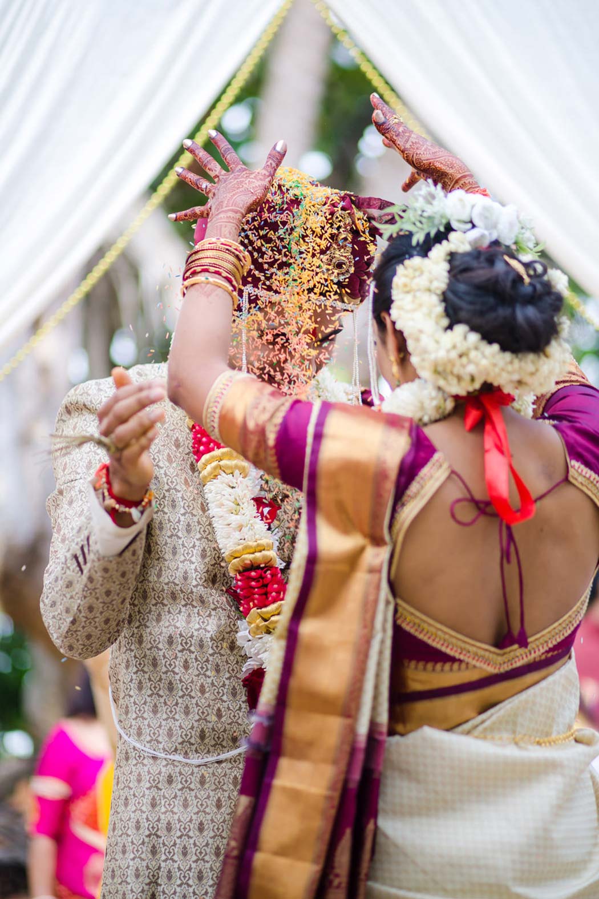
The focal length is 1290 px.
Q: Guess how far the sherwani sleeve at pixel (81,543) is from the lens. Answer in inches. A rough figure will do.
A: 63 inches
